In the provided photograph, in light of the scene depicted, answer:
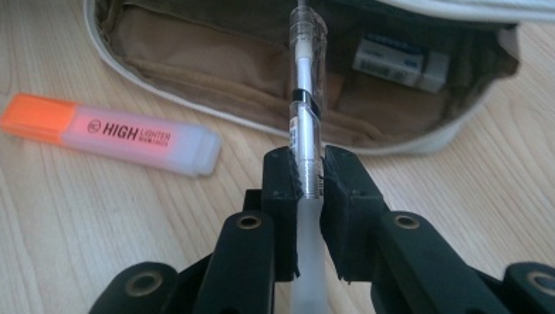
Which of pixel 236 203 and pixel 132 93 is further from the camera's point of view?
pixel 132 93

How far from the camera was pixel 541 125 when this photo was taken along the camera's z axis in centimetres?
14.9

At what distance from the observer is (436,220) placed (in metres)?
0.138

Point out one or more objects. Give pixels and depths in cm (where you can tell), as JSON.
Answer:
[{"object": "sleeve", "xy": [402, 58], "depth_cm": 14.4}, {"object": "clear pen", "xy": [304, 77]}]

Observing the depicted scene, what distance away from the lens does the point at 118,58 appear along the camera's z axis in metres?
0.171

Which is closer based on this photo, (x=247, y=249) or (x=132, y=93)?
(x=247, y=249)

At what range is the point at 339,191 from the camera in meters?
0.079

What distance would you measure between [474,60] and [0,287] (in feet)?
0.808

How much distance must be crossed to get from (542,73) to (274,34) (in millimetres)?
143

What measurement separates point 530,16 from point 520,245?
0.095m

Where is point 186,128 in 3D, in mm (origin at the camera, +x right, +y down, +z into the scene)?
(-44, -14, 150)

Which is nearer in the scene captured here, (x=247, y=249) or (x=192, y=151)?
(x=247, y=249)

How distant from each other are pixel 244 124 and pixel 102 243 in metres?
0.089

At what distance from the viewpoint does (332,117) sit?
0.147 m

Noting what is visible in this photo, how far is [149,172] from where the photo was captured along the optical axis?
15.9 centimetres

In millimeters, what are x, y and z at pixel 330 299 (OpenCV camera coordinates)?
(22, 60, 131)

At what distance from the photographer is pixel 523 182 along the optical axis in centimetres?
14.0

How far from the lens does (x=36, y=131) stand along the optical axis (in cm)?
16.1
